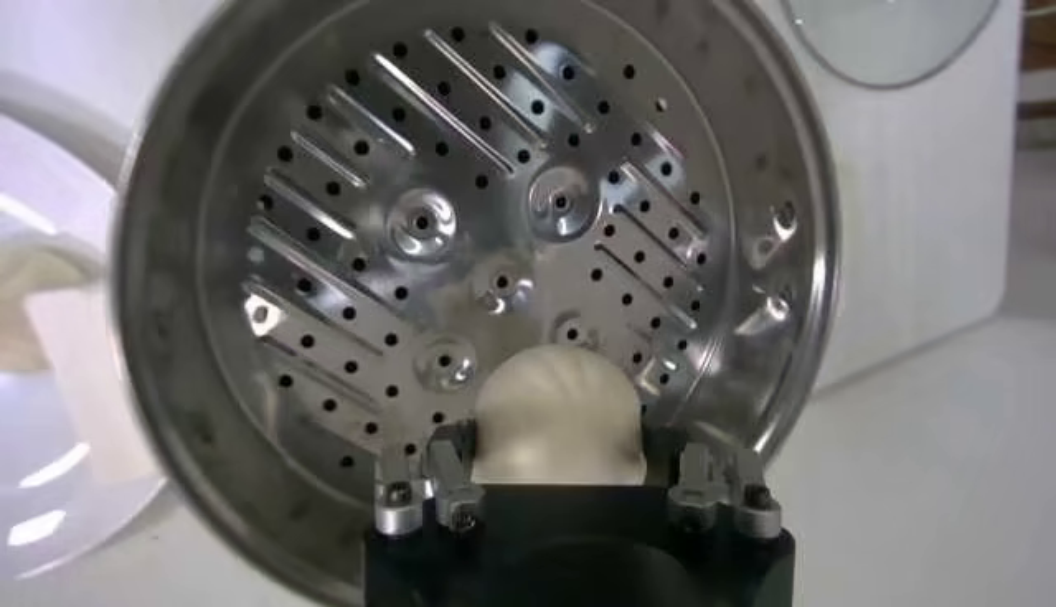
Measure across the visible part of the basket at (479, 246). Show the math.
Physical span ≈ 29.6 cm
Edges: (117, 301), (832, 301)
Span in pixels = 832 − 117 = 715 px
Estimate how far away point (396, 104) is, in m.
0.25
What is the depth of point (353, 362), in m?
0.28
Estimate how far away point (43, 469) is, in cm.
36.9
